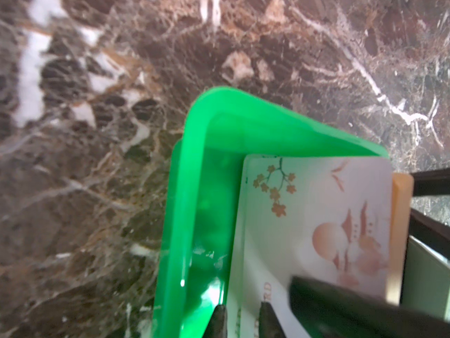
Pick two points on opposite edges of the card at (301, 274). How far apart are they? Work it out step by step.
True size: about 5.5 cm
Endpoints: (243, 272), (386, 277)
Size in pixels = sqrt((386 - 243)^2 + (277 - 272)^2) = 143 px
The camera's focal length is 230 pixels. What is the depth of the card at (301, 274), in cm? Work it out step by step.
Depth = focal length * true size / size in pixels = 230 * 5.5 / 143 = 8.8 cm
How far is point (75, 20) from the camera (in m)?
0.073
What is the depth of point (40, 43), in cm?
6.9
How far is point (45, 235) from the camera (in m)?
0.074
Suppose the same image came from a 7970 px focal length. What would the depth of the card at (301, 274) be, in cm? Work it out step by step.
Depth = focal length * true size / size in pixels = 7970 * 5.5 / 143 = 306.5 cm
